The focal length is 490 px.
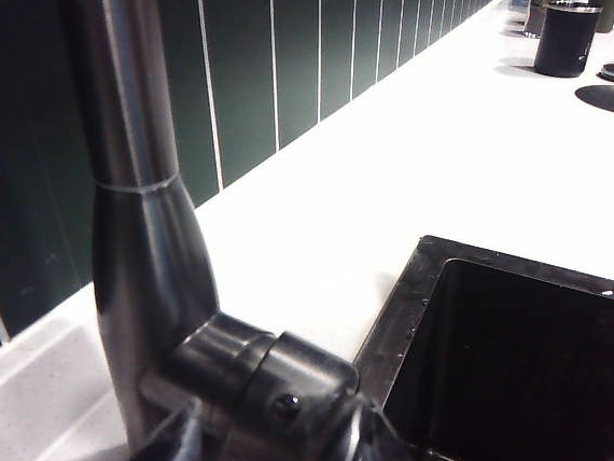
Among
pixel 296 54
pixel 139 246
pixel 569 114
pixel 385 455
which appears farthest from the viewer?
pixel 569 114

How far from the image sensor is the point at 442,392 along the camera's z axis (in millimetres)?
408

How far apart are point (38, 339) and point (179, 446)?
0.169 m

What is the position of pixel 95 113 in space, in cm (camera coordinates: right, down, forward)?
(-5.7, -3.1, 13.4)

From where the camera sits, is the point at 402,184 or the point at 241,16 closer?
the point at 241,16

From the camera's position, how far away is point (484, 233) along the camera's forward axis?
1.307ft

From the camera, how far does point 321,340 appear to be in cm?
29.3

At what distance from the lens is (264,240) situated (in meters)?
0.382

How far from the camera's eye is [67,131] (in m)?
0.218

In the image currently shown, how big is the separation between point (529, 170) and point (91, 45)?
1.549ft

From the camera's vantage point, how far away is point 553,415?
1.226 ft

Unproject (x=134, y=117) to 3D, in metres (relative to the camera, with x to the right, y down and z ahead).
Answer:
(-0.047, -0.031, 0.136)

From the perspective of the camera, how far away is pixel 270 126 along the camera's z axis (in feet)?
1.226

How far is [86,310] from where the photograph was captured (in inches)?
9.43

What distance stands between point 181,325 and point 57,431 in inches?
4.48

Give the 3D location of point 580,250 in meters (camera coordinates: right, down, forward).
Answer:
(0.214, 0.016, 0.377)

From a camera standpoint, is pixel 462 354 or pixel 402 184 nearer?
pixel 462 354

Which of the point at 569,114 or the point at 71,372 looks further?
the point at 569,114

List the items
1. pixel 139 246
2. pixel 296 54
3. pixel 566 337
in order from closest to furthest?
pixel 139 246, pixel 566 337, pixel 296 54

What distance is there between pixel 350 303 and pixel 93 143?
0.215 meters

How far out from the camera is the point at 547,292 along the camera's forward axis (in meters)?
0.335

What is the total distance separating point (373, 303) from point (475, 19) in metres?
0.944

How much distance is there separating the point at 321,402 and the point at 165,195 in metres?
0.078
